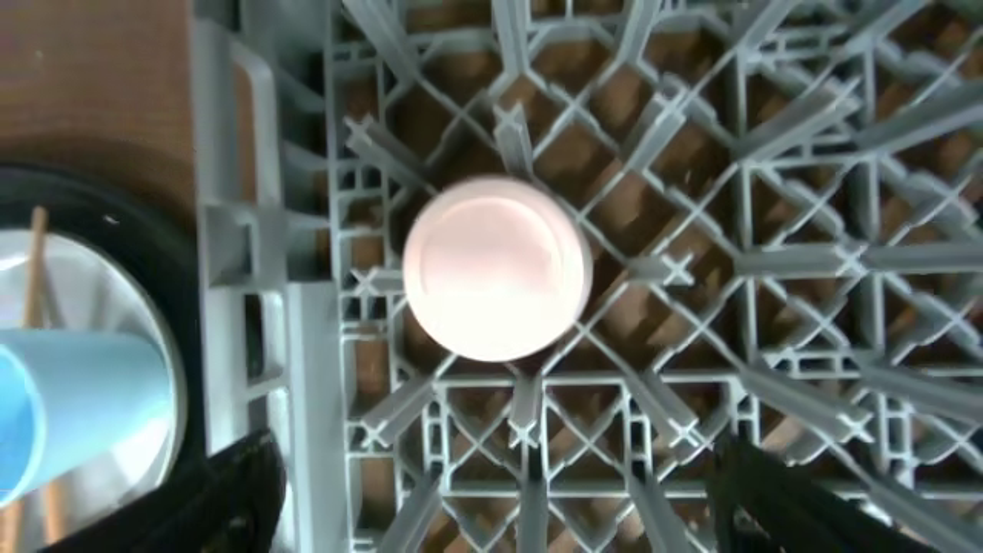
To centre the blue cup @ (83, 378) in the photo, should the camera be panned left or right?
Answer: left
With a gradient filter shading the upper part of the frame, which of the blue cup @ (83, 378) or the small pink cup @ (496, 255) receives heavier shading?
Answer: the small pink cup
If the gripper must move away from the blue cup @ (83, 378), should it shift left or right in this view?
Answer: right
